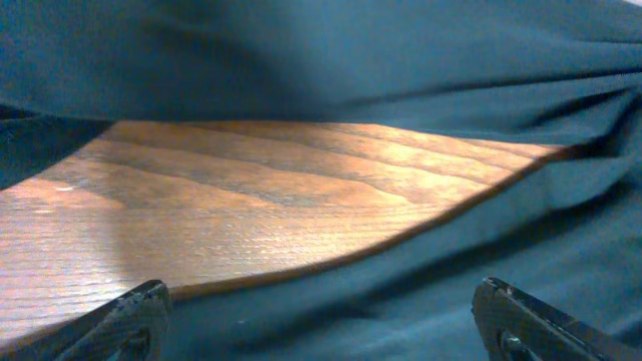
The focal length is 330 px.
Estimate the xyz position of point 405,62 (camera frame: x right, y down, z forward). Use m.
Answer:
(0.055, -0.079, 0.217)

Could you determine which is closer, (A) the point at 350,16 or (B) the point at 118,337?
(B) the point at 118,337

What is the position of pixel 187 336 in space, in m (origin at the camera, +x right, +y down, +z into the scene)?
(-0.067, 0.077, 0.159)

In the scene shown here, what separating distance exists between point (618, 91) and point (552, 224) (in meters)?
0.15

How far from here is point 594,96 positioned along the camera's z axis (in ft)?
0.91

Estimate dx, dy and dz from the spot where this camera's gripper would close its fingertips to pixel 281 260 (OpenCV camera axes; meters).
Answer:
(-0.022, 0.010, 0.084)

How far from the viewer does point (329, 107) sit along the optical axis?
198mm

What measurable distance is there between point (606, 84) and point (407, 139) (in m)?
0.21

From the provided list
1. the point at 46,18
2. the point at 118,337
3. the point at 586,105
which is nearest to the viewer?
the point at 118,337

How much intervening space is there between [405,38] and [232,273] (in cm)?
18.2

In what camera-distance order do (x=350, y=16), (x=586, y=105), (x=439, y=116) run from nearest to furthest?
(x=350, y=16) → (x=439, y=116) → (x=586, y=105)

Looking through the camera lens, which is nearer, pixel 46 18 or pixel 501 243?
pixel 46 18

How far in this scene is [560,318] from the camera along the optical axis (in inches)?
2.81

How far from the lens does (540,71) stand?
0.853 feet

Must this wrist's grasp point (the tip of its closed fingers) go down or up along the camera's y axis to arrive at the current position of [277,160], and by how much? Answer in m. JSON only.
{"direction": "up", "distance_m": 0.045}

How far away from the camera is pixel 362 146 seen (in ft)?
0.67

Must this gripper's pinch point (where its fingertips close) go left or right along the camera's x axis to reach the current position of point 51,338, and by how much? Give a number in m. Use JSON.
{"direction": "left", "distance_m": 0.049}

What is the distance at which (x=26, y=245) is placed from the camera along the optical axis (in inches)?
5.57

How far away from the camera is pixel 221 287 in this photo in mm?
167

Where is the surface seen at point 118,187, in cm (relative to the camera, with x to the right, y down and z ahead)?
(-9.9, 0.3, 15.6)

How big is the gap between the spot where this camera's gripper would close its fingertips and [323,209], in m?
0.10

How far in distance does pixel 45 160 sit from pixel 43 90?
31 mm

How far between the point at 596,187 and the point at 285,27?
0.28 metres

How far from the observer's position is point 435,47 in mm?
226

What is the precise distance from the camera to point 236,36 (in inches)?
6.90

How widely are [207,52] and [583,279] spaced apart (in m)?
0.32

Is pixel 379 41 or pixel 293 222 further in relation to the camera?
pixel 379 41
